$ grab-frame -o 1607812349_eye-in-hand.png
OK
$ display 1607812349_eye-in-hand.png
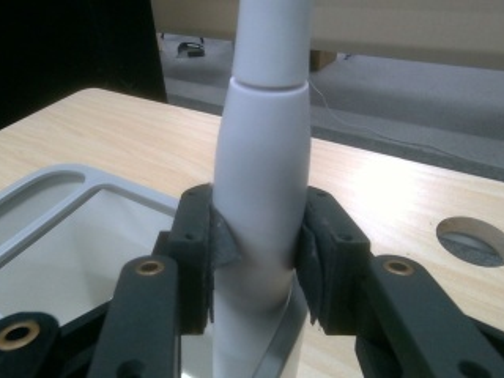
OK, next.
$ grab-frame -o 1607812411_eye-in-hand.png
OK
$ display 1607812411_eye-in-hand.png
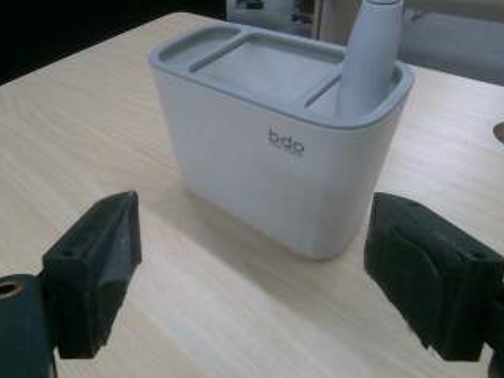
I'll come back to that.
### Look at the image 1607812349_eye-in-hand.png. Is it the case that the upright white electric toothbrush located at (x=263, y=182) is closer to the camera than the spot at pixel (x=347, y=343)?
yes

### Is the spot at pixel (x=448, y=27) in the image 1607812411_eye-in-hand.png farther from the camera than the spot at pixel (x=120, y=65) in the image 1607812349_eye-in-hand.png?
yes

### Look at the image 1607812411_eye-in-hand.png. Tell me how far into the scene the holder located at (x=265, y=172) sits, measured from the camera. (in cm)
~19.7 centimeters

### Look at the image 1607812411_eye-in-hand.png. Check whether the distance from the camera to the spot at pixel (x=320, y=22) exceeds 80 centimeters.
yes

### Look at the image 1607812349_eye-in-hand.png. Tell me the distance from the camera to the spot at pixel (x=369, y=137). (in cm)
~137.0 centimeters

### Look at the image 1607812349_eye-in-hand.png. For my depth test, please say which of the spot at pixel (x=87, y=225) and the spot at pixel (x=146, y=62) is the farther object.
the spot at pixel (x=146, y=62)

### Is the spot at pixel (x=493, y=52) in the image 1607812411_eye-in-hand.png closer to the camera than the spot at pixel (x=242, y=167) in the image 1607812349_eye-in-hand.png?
no

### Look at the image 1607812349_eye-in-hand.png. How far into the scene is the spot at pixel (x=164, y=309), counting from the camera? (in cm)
~5.6 centimeters

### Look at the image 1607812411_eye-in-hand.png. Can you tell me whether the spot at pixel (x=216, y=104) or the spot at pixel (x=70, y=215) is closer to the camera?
the spot at pixel (x=216, y=104)

